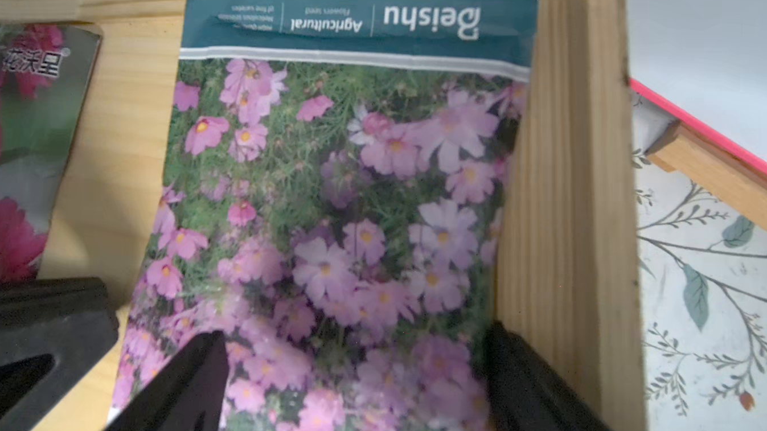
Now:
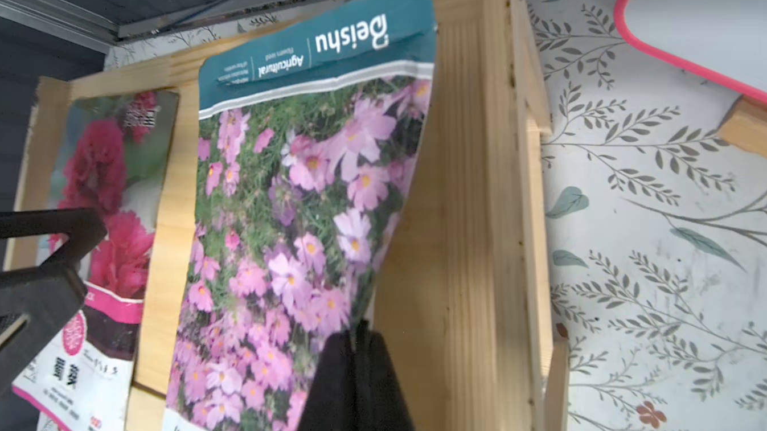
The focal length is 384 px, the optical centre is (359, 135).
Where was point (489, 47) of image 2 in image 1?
[597, 35]
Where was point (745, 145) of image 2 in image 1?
[679, 168]
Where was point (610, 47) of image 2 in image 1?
hidden
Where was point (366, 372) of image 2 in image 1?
on the gripper
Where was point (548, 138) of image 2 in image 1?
hidden
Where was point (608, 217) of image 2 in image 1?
hidden
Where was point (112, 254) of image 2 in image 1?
out of view
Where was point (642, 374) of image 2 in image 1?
hidden
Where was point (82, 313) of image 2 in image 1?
out of view
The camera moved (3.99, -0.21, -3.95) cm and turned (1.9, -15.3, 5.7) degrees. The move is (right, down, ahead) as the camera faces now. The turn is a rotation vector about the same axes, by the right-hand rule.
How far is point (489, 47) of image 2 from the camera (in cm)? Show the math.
Same point in image 1: (597, 35)
Lens distortion: small
Corrected for the turn = (597, 35) rotated by (-1.9, 15.3, -5.7) degrees = (753, -8)
Parallax in x = 753 - 489 = 264 px
Pixels from centre = 753 - 359 = 394 px
Depth = (focal length · move right - pixels from centre · move ahead) / parallax = (384 · 3.99 - 394 · (-3.95)) / 264 = (1532.16 - (-1556.3)) / 264 = 3088.46 / 264 = 11.7 cm
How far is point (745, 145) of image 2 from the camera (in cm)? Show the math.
Same point in image 1: (679, 168)
Lens distortion: small
Corrected for the turn = (679, 168) rotated by (-1.9, 15.3, -5.7) degrees = (914, 145)
Parallax in x = 914 - 745 = 169 px
Pixels from centre = 914 - 359 = 555 px
Depth = (focal length · move right - pixels from centre · move ahead) / parallax = (384 · 3.99 - 555 · (-3.95)) / 169 = (1532.16 - (-2192.25)) / 169 = 3724.41 / 169 = 22.0 cm
